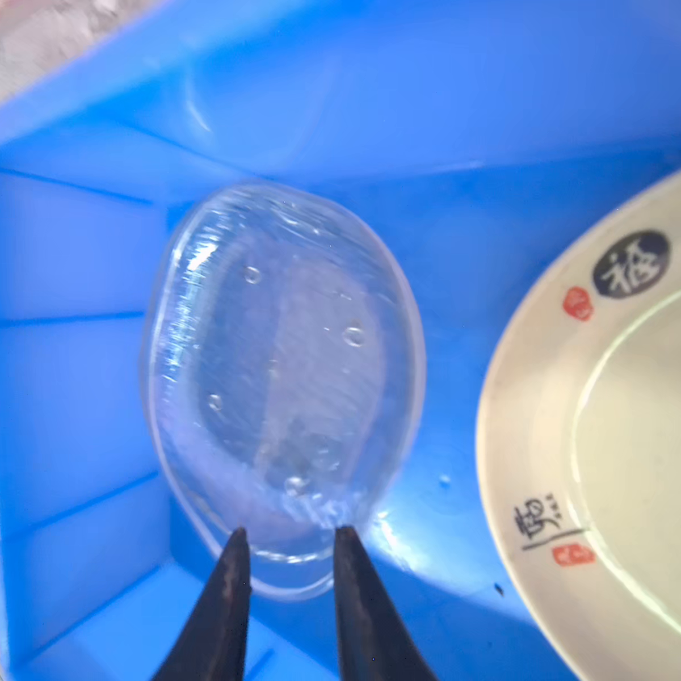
If you stood behind the camera looking the way it points, which hand would be on the side of the blue plastic bin seen at (482,121): left or right?

right

Suppose the picture is rotated 270 degrees clockwise. Is the cream plate seen at (656,424) then in the bottom or top half?

top

To centre the blue plastic bin seen at (482,121), which direction would be productive to pan, right or left?

right

After flipping this image so top swaps with bottom, is the cream plate seen at (656,424) on the left or right?

right

